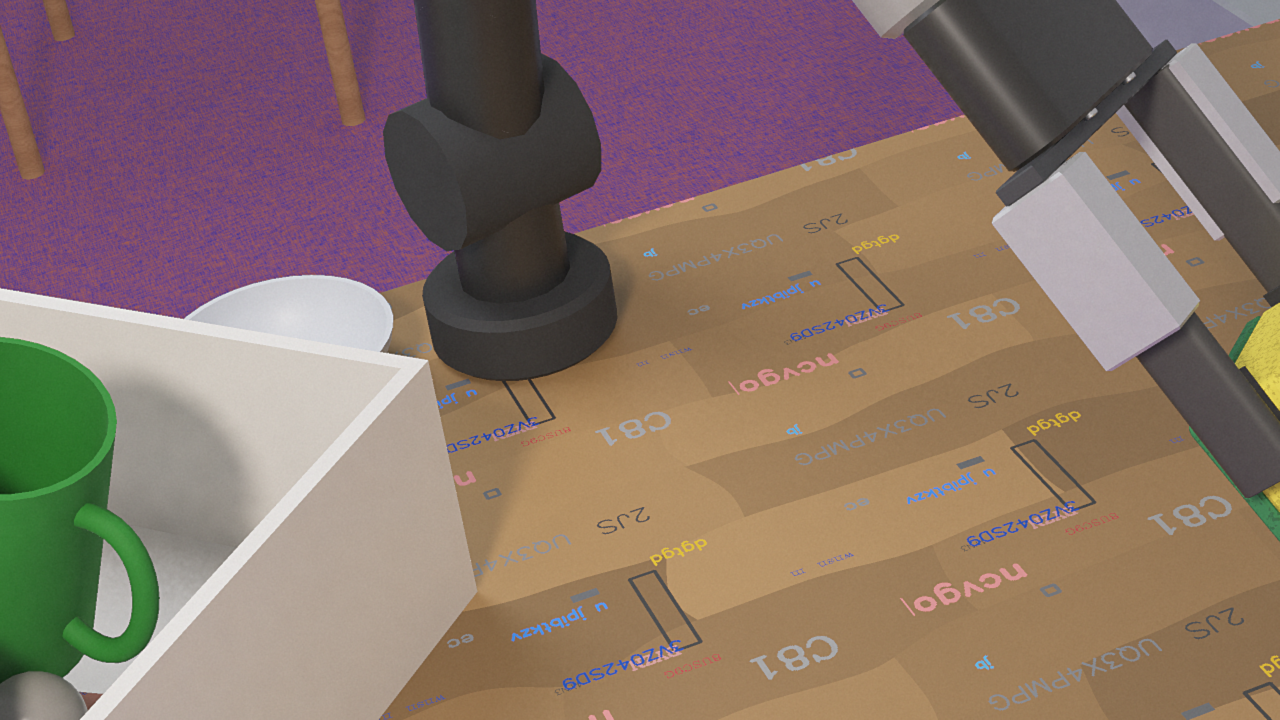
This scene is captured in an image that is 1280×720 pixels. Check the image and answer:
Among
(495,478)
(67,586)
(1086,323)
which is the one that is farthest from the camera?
(495,478)

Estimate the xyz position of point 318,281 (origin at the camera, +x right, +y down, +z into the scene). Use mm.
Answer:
(-161, -39, 1160)

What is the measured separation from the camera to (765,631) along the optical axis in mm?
950

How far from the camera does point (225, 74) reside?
287.9 centimetres

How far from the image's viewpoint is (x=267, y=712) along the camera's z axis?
861mm

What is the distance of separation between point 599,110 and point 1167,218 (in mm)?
1544

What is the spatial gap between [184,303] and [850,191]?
1.327m

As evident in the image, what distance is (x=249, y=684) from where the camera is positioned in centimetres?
84.7

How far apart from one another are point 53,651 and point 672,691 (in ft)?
0.791

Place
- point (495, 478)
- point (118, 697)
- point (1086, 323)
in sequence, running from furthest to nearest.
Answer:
point (495, 478) → point (118, 697) → point (1086, 323)

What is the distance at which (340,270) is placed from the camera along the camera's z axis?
8.016 feet

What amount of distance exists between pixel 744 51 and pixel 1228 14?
0.869 m

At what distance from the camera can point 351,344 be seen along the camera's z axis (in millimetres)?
1152

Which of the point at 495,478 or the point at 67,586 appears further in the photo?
the point at 495,478

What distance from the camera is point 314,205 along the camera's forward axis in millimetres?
2569

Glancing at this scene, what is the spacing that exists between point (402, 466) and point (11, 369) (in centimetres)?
15.5

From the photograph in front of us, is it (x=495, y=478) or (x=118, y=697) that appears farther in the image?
(x=495, y=478)

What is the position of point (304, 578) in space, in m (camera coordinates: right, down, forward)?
(-0.126, 0.082, 0.870)

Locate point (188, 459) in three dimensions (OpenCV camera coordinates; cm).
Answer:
(-19.8, 4.4, 101.8)

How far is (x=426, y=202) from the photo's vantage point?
109.7 cm

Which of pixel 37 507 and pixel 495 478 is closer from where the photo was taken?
pixel 37 507

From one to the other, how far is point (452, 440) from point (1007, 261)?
0.293 metres

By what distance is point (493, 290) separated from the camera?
111.8 centimetres
